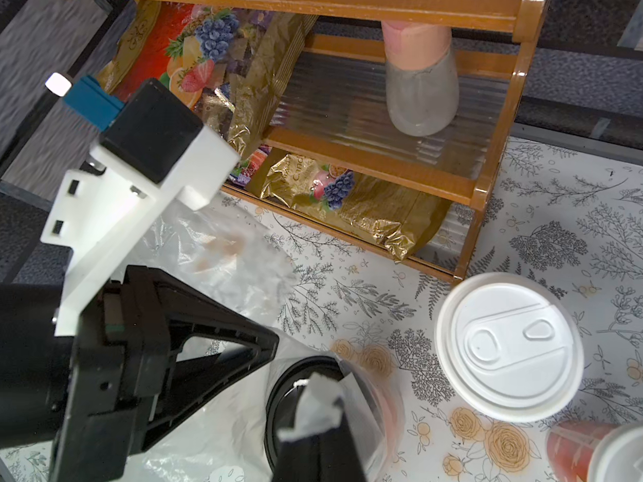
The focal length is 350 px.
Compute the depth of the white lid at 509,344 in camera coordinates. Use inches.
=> around 8.9 in
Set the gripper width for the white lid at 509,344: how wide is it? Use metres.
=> around 0.085 m
